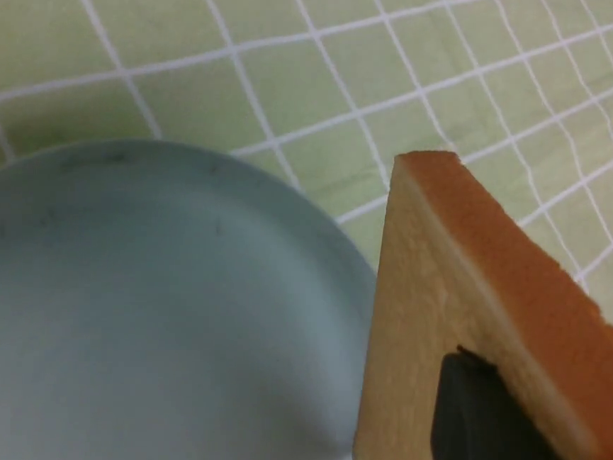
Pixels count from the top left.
Which is further into the scene, the spot at [527, 120] or the spot at [172, 91]? Answer in a sentence. Answer: The spot at [527, 120] sits farther back.
How far is the spot at [292, 397] from me, looking through this camera? Round it. Tell me briefly. Answer: 23 centimeters.
What depth does the camera see the spot at [395, 352] at? Round it. Tell me briefly. Answer: Depth: 17 centimeters.
Say whether the spot at [458, 198] is located less than 10 centimeters from the camera that shot this. (Y/N) Answer: N
